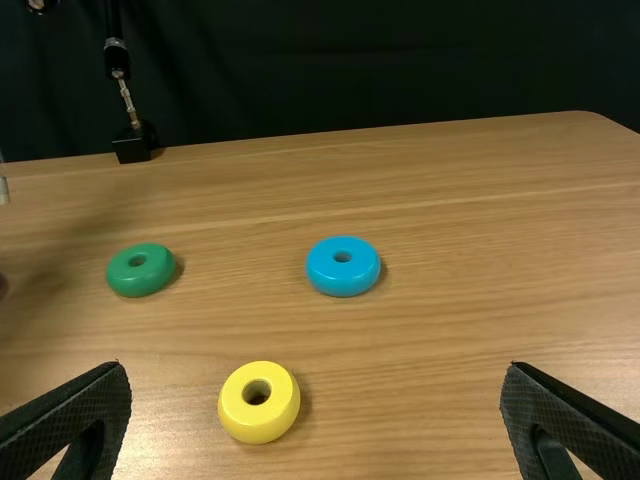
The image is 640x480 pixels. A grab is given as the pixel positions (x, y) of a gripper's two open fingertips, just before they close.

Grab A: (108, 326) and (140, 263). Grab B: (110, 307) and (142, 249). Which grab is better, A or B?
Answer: B

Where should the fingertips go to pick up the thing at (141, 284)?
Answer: [[98, 293], [186, 258]]

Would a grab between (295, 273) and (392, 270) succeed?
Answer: Yes

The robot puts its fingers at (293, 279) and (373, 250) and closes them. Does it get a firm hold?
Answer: Yes

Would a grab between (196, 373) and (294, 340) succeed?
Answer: No

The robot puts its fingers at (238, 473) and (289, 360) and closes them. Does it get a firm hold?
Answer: Yes

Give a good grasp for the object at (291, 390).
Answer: [[204, 430], [315, 389]]

